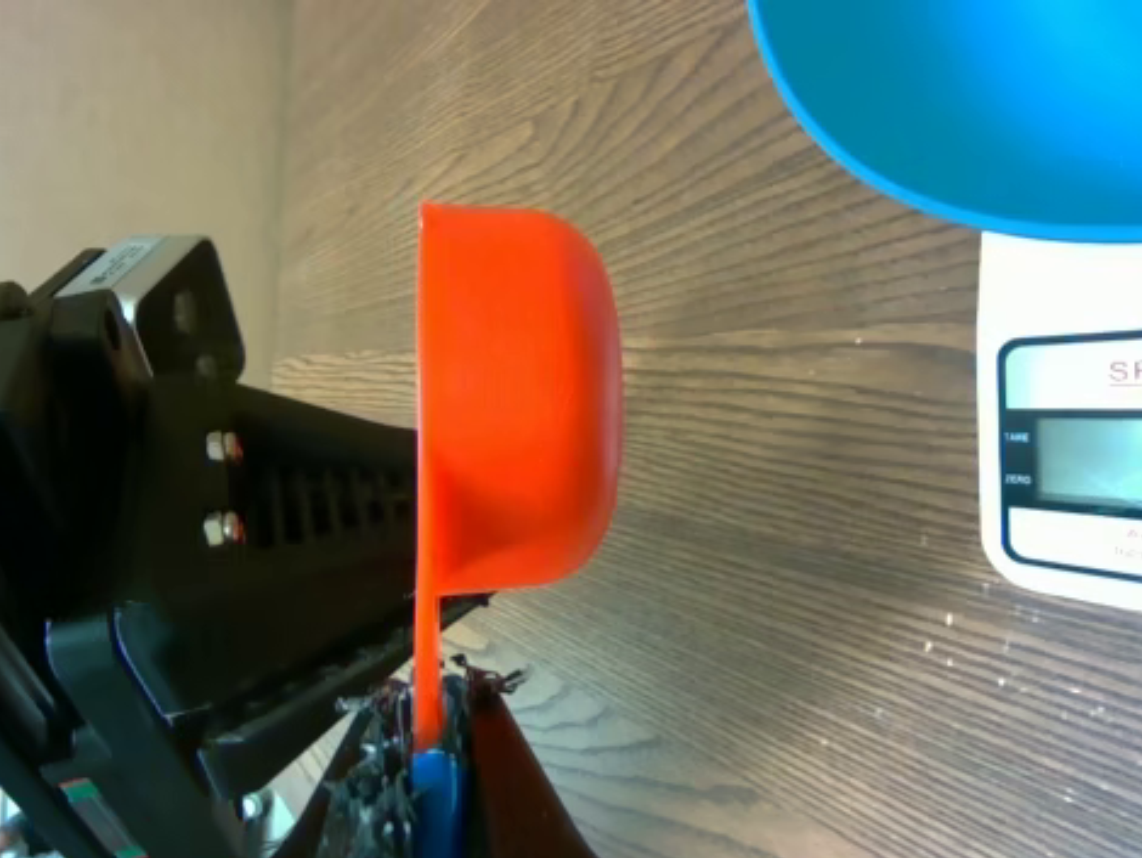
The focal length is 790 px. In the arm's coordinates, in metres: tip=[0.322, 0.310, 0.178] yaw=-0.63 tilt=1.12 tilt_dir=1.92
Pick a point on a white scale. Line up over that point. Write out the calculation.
White scale: at (1106, 341)
Where the gripper would land: (1125, 620)
Error right in the image ≈ 0.008 m, ignoring height (the point only appears left of the landing spot because of the viewpoint)
Error up in the image ≈ 0.064 m
Image right, in the arm's axes = (cos(yaw), sin(yaw)) = (cos(-0.63), sin(-0.63)) = (0.808, -0.589)
Image up, in the arm's axes = (-sin(yaw), cos(yaw)) = (0.589, 0.808)
Move = error right · image right + error up · image up = 0.008 · (0.808, -0.589) + 0.064 · (0.589, 0.808) = (0.044, 0.047) m
Target = tip + move = (0.322, 0.310) + (0.044, 0.047) = (0.366, 0.357) m
Length of the move = √(0.044² + 0.047²) = 0.064 m
Lined up before the move (within 0.02 m)? 0.064 ≥ 0.02, so no
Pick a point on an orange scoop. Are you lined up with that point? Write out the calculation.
Orange scoop: at (518, 317)
Where the gripper would land: (1125, 620)
Error right in the image ≈ -0.001 m
Error up in the image ≈ 0.052 m
Image right, in the arm's axes = (cos(yaw), sin(yaw)) = (cos(-0.63), sin(-0.63)) = (0.808, -0.589)
Image up, in the arm's axes = (-sin(yaw), cos(yaw)) = (0.589, 0.808)
Move = error right · image right + error up · image up = -0.001 · (0.808, -0.589) + 0.052 · (0.589, 0.808) = (0.030, 0.043) m
Target = tip + move = (0.322, 0.310) + (0.030, 0.043) = (0.352, 0.353) m
Length of the move = √(0.030² + 0.043²) = 0.052 m
Lined up (within 0.02 m)? 0.052 ≥ 0.02, so no
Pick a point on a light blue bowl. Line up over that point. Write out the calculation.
Light blue bowl: at (1031, 113)
Where the gripper would land: (1125, 620)
Error right in the image ≈ 0.009 m, ignoring height (the point only appears left of the landing spot because of the viewpoint)
Error up in the image ≈ 0.108 m
Image right, in the arm's axes = (cos(yaw), sin(yaw)) = (cos(-0.63), sin(-0.63)) = (0.808, -0.589)
Image up, in the arm's axes = (-sin(yaw), cos(yaw)) = (0.589, 0.808)
Move = error right · image right + error up · image up = 0.009 · (0.808, -0.589) + 0.108 · (0.589, 0.808) = (0.071, 0.082) m
Target = tip + move = (0.322, 0.310) + (0.071, 0.082) = (0.393, 0.392) m
Length of the move = √(0.071² + 0.082²) = 0.108 m
Lined up before the move (within 0.02 m)? 0.108 ≥ 0.02, so no
